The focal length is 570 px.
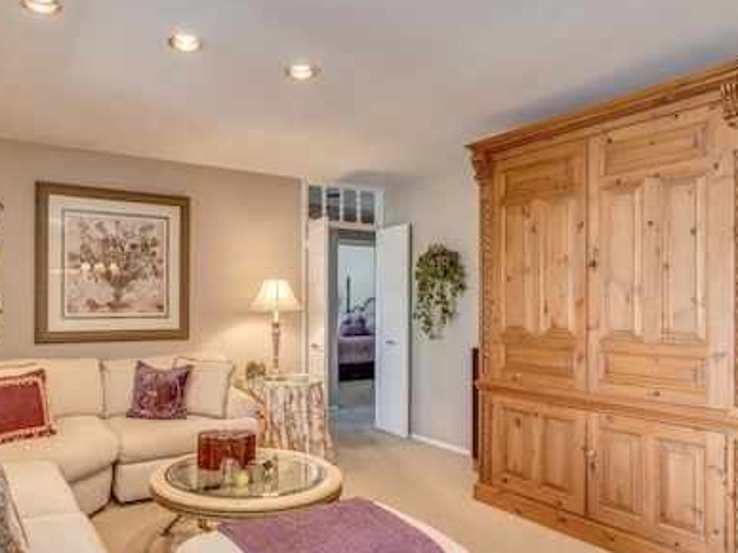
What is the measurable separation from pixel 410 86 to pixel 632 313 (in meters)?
1.63

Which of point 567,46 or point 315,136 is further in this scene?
point 315,136

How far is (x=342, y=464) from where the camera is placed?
447cm

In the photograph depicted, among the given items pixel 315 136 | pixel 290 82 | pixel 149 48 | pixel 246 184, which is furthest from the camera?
pixel 246 184

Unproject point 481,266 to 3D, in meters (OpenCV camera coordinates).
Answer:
(0.70, -0.06, 3.91)

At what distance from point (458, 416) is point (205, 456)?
9.44ft

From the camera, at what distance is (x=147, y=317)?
4367 mm

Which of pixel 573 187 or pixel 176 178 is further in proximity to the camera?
pixel 176 178

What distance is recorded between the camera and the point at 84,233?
4089mm

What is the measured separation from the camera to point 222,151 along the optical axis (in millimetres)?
4350

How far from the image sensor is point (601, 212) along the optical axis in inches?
129

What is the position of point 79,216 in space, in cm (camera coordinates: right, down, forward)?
(-219, -46, 407)

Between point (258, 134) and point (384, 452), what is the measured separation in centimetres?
278

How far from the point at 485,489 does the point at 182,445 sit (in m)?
1.96

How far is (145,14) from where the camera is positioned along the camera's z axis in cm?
228

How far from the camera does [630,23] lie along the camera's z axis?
2.66 m

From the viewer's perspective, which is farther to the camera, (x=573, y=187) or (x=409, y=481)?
(x=409, y=481)

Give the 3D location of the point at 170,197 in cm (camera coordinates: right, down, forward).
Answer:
(-163, -64, 451)

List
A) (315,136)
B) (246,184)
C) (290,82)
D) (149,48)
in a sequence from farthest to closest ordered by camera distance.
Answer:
(246,184) → (315,136) → (290,82) → (149,48)

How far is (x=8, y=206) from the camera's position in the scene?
12.4ft

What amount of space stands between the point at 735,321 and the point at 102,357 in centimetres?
390

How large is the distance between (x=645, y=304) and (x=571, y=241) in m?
0.53

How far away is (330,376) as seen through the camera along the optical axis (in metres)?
6.12
